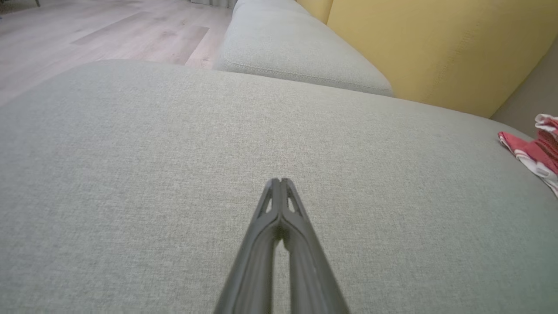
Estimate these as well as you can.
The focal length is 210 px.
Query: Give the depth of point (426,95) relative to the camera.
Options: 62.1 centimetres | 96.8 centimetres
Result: 62.1 centimetres
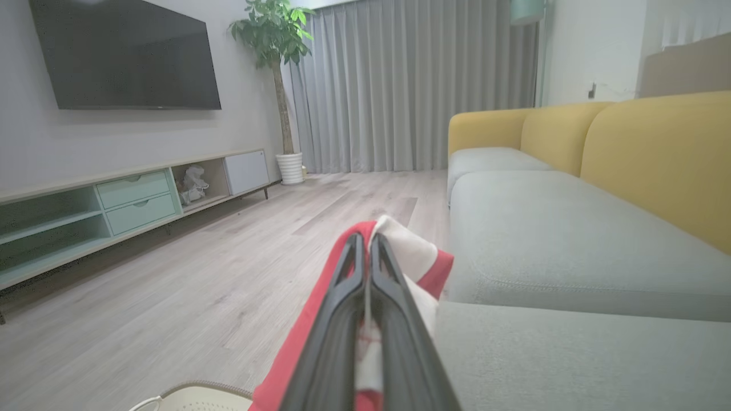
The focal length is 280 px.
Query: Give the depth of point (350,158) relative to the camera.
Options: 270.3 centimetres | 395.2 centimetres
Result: 395.2 centimetres
